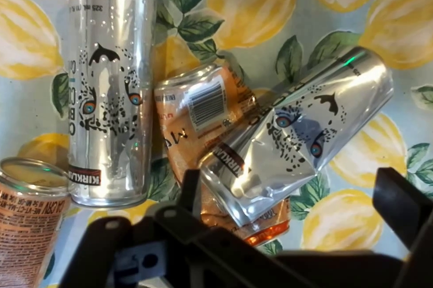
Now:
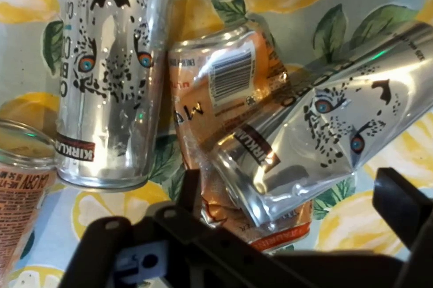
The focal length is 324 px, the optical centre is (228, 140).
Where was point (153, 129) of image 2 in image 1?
[147, 154]
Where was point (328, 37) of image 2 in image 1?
[288, 63]
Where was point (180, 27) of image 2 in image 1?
[163, 67]
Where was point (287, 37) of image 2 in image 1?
[254, 67]
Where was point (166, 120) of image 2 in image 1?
[158, 146]
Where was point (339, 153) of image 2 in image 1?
[302, 158]
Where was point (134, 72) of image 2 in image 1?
[127, 110]
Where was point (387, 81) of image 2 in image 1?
[333, 96]
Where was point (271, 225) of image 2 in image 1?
[255, 226]
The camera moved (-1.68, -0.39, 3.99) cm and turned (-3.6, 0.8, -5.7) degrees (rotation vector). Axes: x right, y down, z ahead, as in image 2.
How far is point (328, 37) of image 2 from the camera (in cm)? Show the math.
Match in image 1: (288, 63)
Lens distortion: small
Corrected for the turn = (288, 63) rotated by (3.6, -0.8, 5.7) degrees = (293, 48)
Parallax in x = 293 - 328 = -35 px
Pixels from centre = 293 - 228 = 65 px
Depth = (focal length * move right - pixels from centre * move ahead) / parallax = (324 * (-1.68) - 65 * 3.99) / (-35) = (-544.32 - 259.35) / (-35) = -803.67 / (-35) = 23.0 cm
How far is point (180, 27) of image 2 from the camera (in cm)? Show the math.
Match in image 1: (163, 67)
Lens distortion: small
Corrected for the turn = (163, 67) rotated by (3.6, -0.8, 5.7) degrees = (166, 39)
Parallax in x = 166 - 180 = -14 px
Pixels from centre = 166 - 228 = -62 px
Depth = (focal length * move right - pixels from centre * move ahead) / parallax = (324 * (-1.68) - (-62) * 3.99) / (-14) = (-544.32 - (-247.38)) / (-14) = -296.94 / (-14) = 21.2 cm
